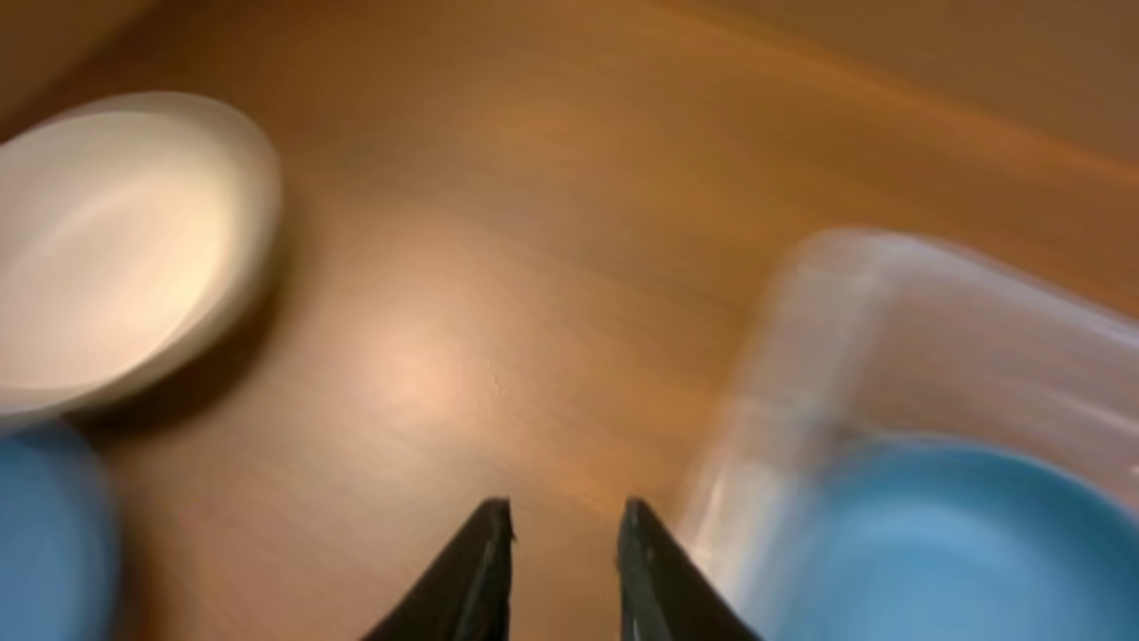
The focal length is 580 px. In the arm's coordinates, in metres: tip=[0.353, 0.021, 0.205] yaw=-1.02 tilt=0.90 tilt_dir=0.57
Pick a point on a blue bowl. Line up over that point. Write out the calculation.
Blue bowl: pixel (954, 543)
Going straight down, the gripper lands at: (576, 574)
Gap right in the image: about 0.183 m
Gap up in the image: about 0.014 m
Image right, in the arm's axes = (cos(yaw), sin(yaw)) = (cos(-1.02), sin(-1.02)) = (0.523, -0.852)
Image up, in the arm's axes = (-sin(yaw), cos(yaw)) = (0.852, 0.523)
Move = gap right * image right + gap up * image up = 0.183 * (0.523, -0.852) + 0.014 * (0.852, 0.523) = (0.108, -0.149) m
Goal = tip + move = (0.353, 0.021) + (0.108, -0.149) = (0.461, -0.128) m
Length of the move = sqrt(0.108^2 + (-0.149)^2) = 0.184 m
Already lined up (within 0.02 m)? 0.184 >= 0.02, so no
